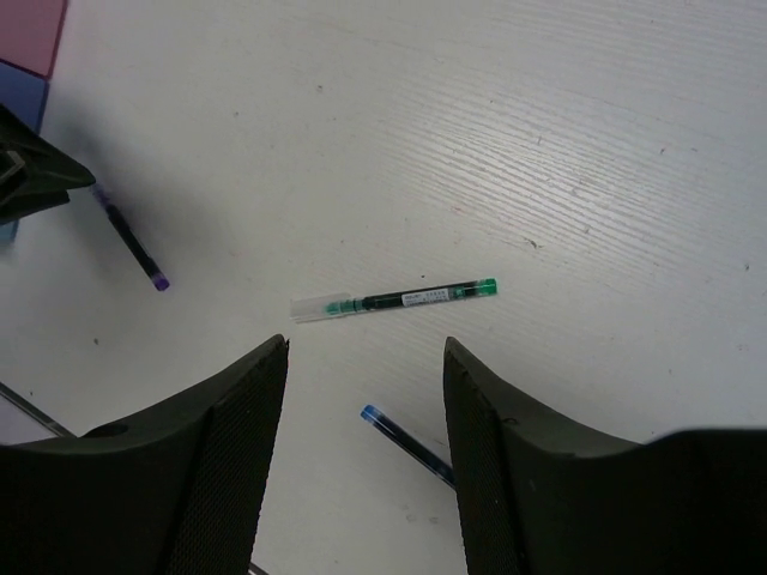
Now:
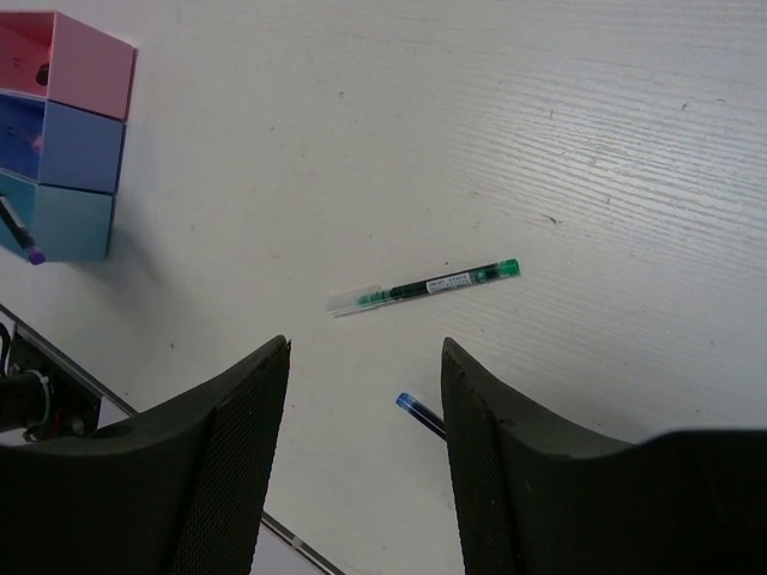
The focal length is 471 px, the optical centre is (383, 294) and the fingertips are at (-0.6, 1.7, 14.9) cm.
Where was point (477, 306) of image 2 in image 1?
[451, 321]
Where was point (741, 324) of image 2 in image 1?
[696, 355]
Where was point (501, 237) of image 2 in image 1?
[481, 256]
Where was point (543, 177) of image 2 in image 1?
[527, 201]
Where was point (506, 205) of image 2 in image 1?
[488, 224]
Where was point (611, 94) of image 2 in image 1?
[597, 129]
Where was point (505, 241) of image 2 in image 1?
[484, 260]
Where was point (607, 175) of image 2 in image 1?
[587, 206]
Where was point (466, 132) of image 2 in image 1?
[453, 146]
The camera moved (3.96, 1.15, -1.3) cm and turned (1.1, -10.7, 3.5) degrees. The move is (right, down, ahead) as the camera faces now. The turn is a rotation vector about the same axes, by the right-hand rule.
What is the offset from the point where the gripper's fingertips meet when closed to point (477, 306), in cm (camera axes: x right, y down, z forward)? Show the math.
Match in image 1: (451, 321)
Lens distortion: small
Corrected for the turn = (451, 321) rotated by (-1.1, 10.7, -3.5) degrees = (546, 324)
Disparity in x = 546 − 477 = 69 px
Pixels from centre = 546 − 383 = 163 px
Depth = (focal length × move right − pixels from centre × move ahead) ÷ disparity = (471 × 3.96 − 163 × (-1.3)) ÷ 69 = (1865.16 − (-211.9)) ÷ 69 = 2077.06 ÷ 69 = 30.1 cm
Right of the camera = (x − centre x) × depth ÷ focal length = (477 − 383) × 30.1 ÷ 471 = 6.0 cm
Down from the camera = (y − centre y) × depth ÷ focal length = (306 − 294) × 30.1 ÷ 471 = 0.8 cm
Offset = (right, down, depth) − fingertips = (6.0, 0.8, 30.1) − (-0.6, 1.7, 14.9) = (6.6, -0.9, 15.2) cm
Between the fingers? no
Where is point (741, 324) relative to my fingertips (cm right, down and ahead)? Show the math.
Match in image 1: (696, 355)
Lens distortion: small
Corrected for the turn = (696, 355) rotated by (-1.1, 10.7, -3.5) degrees = (848, 350)
Disparity in x = 848 − 741 = 107 px
Pixels from centre = 848 − 383 = 465 px
Depth = (focal length × move right − pixels from centre × move ahead) ÷ disparity = (471 × 3.96 − 465 × (-1.3)) ÷ 107 = (1865.16 − (-604.5)) ÷ 107 = 2469.66 ÷ 107 = 23.1 cm
Right of the camera ≈ 17.8 cm
Down from the camera ≈ 1.5 cm
Offset = (right, down, depth) − fingertips = (17.8, 1.5, 23.1) − (-0.6, 1.7, 14.9) = (18.4, -0.2, 8.2) cm
Between the fingers? no
